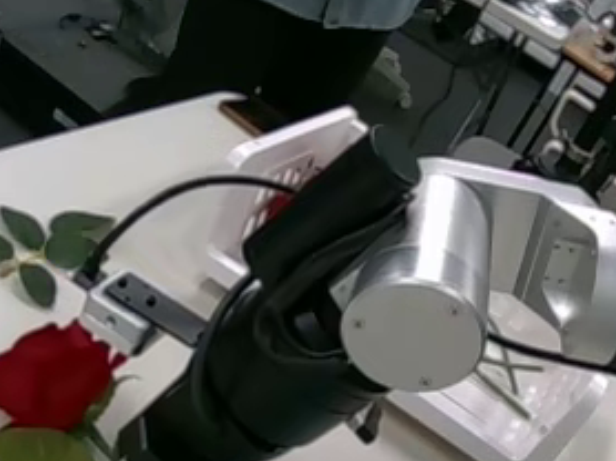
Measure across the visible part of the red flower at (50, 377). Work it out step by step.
True size ≈ 5.8 cm
Endpoints: (14, 348), (90, 409)
Apparent size = √((90 - 14)² + (409 - 348)²) = 97 px
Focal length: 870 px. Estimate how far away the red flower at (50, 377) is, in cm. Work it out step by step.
Distance = focal length × true size / apparent size = 870 × 5.8 / 97 = 52.0 cm
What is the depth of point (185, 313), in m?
0.499
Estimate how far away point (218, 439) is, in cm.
45.8
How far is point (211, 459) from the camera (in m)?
0.468
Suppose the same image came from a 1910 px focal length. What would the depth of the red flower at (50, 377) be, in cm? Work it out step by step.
Distance = focal length × true size / apparent size = 1910 × 5.8 / 97 = 114.2 cm
